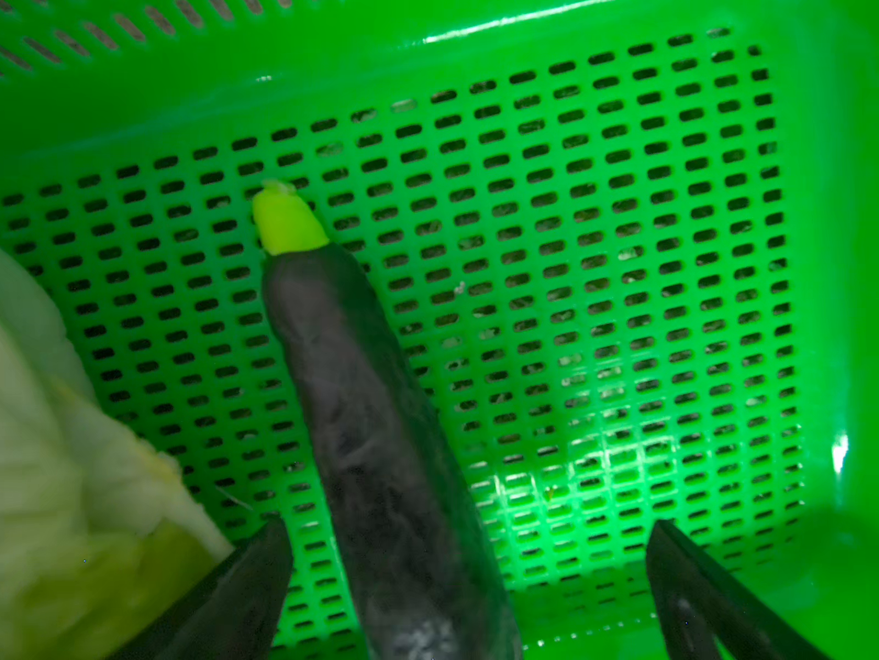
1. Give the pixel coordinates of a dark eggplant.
362,411
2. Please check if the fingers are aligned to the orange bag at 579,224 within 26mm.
I can't see the orange bag here.
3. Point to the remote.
I don't see the remote anywhere in the frame.
